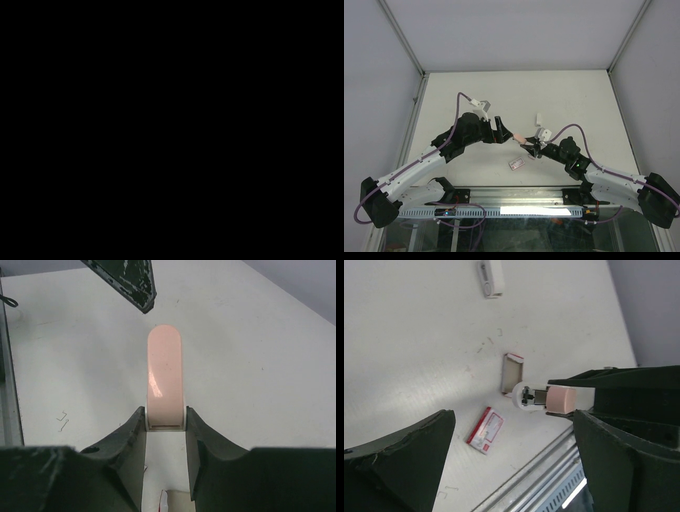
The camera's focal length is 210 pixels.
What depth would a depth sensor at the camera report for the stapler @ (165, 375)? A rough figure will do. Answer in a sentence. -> The camera is 12 cm from the stapler @ (165, 375).
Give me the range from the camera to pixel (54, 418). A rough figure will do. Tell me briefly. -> Approximately 29 cm.
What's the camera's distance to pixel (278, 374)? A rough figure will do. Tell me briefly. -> Estimated at 39 cm.
